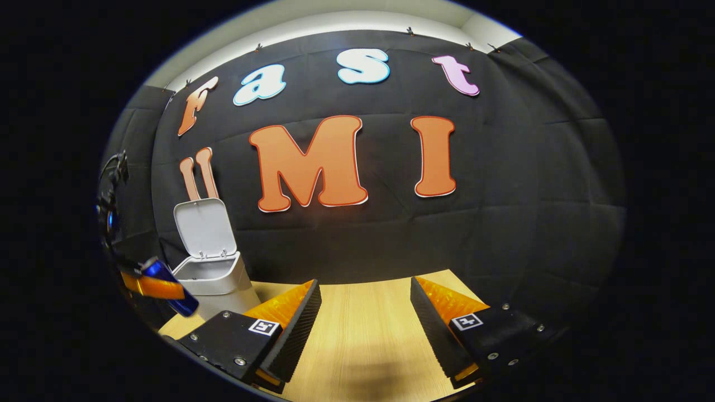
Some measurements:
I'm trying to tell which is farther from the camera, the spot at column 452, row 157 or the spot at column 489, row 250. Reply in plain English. In this photo, of the spot at column 452, row 157 and the spot at column 489, row 250, the more distant one is the spot at column 489, row 250.
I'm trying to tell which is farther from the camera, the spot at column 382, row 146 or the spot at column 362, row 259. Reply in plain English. In this photo, of the spot at column 382, row 146 and the spot at column 362, row 259, the more distant one is the spot at column 362, row 259.
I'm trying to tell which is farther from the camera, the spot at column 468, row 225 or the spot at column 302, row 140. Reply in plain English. In this photo, of the spot at column 468, row 225 and the spot at column 302, row 140, the more distant one is the spot at column 468, row 225.
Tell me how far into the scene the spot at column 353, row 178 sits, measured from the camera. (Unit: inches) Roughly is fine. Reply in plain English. The camera is separated from the spot at column 353, row 178 by 20 inches.
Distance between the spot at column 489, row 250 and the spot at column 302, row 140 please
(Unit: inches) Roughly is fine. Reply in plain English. From the spot at column 489, row 250 to the spot at column 302, row 140 it is 33 inches.
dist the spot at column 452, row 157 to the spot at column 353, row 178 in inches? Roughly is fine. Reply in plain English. The 3D distance between the spot at column 452, row 157 and the spot at column 353, row 178 comes to 12 inches.
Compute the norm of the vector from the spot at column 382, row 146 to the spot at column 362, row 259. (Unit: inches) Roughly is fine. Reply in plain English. The spot at column 362, row 259 lies at a distance from the spot at column 382, row 146 of about 17 inches.
